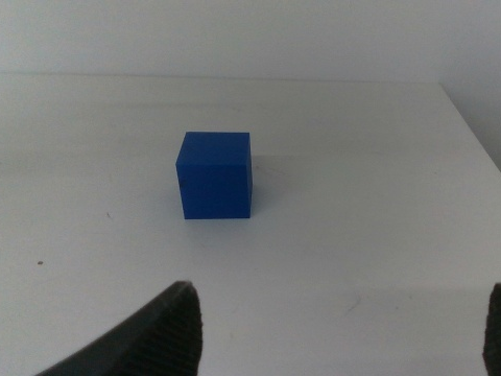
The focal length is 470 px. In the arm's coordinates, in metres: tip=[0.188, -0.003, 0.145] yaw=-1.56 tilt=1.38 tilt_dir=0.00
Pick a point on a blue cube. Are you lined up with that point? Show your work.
Blue cube: pixel (213, 165)
Where the gripper would land if lowered vertically: below the image
Gap right in the image ≈ -0.084 m
Gap up in the image ≈ 0.224 m
Image right, in the arm's axes = (cos(yaw), sin(yaw)) = (cos(-1.56), sin(-1.56)) = (0.011, -1.000)
Image up, in the arm's axes = (-sin(yaw), cos(yaw)) = (1.000, 0.011)
Move = gap right × image right + gap up × image up = -0.084 × (0.011, -1.000) + 0.224 × (1.000, 0.011) = (0.223, 0.086) m
Goal = tip + move = (0.188, -0.003) + (0.223, 0.086) = (0.411, 0.083) m
Length of the move = √(0.223² + 0.086²) = 0.239 m
Lined up (within 0.02 m)? 0.239 ≥ 0.02, so no
